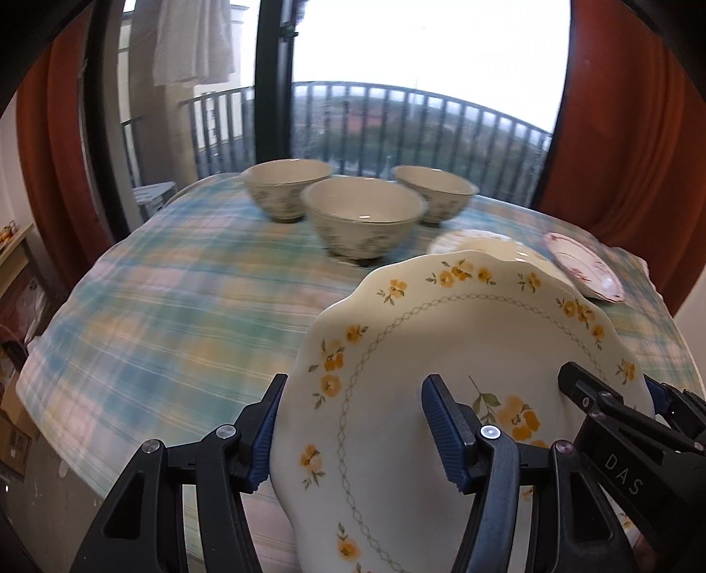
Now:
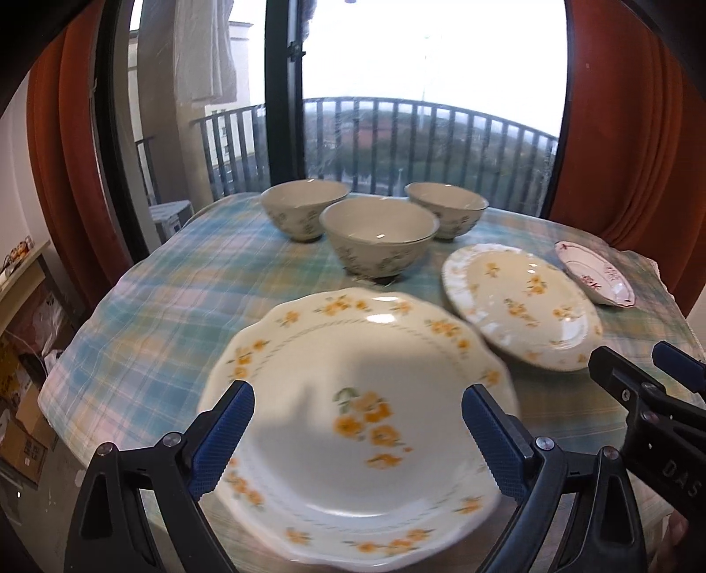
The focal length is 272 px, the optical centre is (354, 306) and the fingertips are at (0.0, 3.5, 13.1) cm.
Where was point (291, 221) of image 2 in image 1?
[272, 199]
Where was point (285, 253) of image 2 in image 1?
[266, 232]
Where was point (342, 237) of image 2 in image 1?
[324, 216]
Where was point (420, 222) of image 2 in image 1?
[406, 203]
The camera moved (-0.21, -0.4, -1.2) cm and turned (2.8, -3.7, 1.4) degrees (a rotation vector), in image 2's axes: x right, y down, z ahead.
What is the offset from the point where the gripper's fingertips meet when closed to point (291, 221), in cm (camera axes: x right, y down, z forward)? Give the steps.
Same point in image 1: (272, 199)
Lens distortion: small
Corrected for the turn = (272, 199) rotated by (-2.8, 3.7, -1.4) degrees = (290, 217)
Shift in y = 217 - 221 = -4 px, too small to triangulate
Depth by eye ≈ 32.0 cm
Right of the camera ≈ -7.9 cm
Down from the camera ≈ -10.7 cm
Offset = (right, down, depth) - fingertips = (-7.9, -10.7, 32.0) - (0.0, 3.5, 13.1) = (-7.9, -14.2, 18.9) cm
Between the fingers? no
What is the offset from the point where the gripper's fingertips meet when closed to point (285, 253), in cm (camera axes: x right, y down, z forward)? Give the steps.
Same point in image 1: (266, 232)
Lens distortion: small
Corrected for the turn = (266, 232) rotated by (-2.8, 3.7, -1.4) degrees = (284, 249)
Shift in y = 249 - 253 = -4 px, too small to triangulate
Depth by eye ≈ 35.1 cm
Right of the camera ≈ -9.2 cm
Down from the camera ≈ -7.2 cm
Offset = (right, down, depth) - fingertips = (-9.2, -7.2, 35.1) - (0.0, 3.5, 13.1) = (-9.2, -10.7, 22.0) cm
Between the fingers? no
